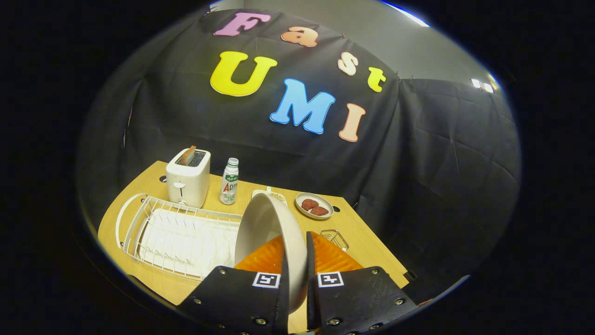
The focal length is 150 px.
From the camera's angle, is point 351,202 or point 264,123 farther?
point 351,202

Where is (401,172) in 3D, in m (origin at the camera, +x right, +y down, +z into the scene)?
(0.716, -0.007, 0.915)

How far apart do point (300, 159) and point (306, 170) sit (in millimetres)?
94

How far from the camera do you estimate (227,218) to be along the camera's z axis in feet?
1.381

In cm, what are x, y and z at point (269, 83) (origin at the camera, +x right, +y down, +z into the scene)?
(-16.7, -54.8, 66.7)

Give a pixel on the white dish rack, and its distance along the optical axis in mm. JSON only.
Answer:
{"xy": [181, 232], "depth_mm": 286}

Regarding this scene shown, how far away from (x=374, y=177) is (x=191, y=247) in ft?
3.971

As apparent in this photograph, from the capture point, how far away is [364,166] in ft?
3.723

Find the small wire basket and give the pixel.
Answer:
(335, 238)

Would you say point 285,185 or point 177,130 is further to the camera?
point 285,185

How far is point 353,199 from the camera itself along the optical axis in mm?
1192

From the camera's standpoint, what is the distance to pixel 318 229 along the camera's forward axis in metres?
0.541

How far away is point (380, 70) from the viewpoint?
844 mm

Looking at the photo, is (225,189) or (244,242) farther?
(225,189)

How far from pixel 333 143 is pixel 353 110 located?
0.303m

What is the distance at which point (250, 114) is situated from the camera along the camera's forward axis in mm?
706

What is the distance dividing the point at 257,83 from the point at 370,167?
1059 mm

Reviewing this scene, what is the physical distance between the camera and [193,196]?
36.0 cm

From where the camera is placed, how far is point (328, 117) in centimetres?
87.9
